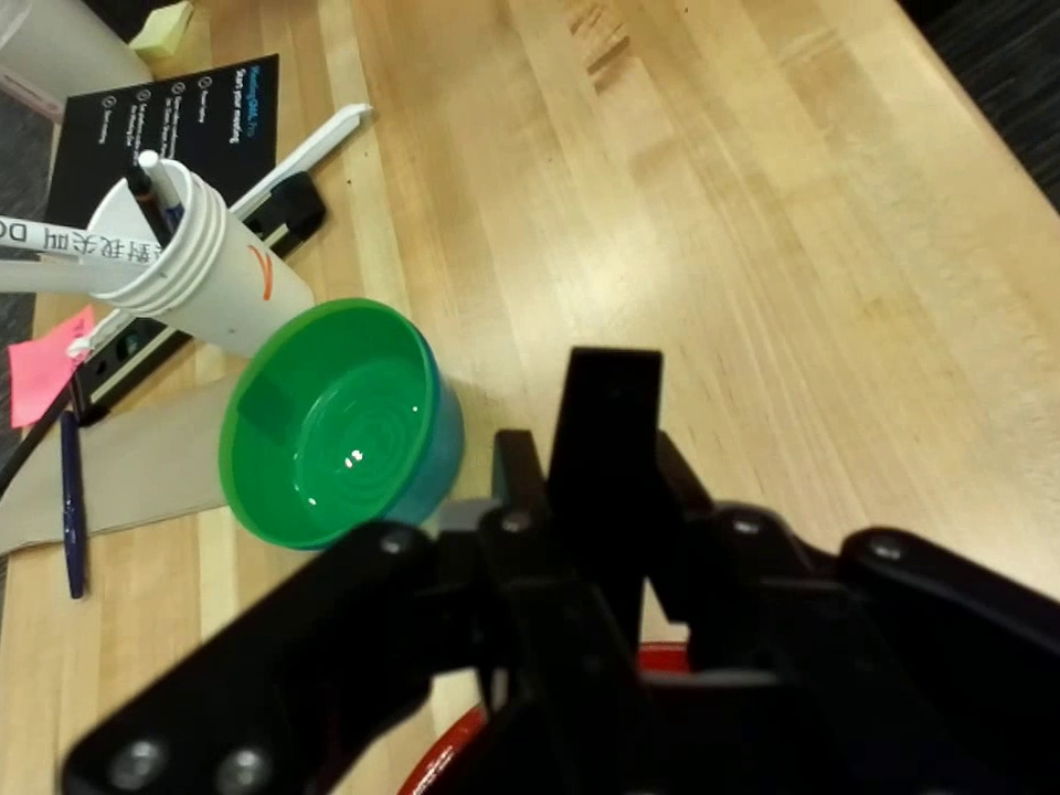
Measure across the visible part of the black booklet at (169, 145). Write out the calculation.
Real size: about 17.0 cm
Endpoints: (53, 170), (276, 124)
Size in the image = sqrt((276 - 53)^2 + (170 - 124)^2) = 228 px
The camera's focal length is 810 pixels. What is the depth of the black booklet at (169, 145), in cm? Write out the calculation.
Distance = focal length * real size / size in the image = 810 * 17.0 / 228 = 60.4 cm
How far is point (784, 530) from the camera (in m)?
0.127
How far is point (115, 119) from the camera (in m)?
0.591
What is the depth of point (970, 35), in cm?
140.3
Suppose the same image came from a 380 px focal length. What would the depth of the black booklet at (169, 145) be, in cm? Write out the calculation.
Distance = focal length * real size / size in the image = 380 * 17.0 / 228 = 28.3 cm
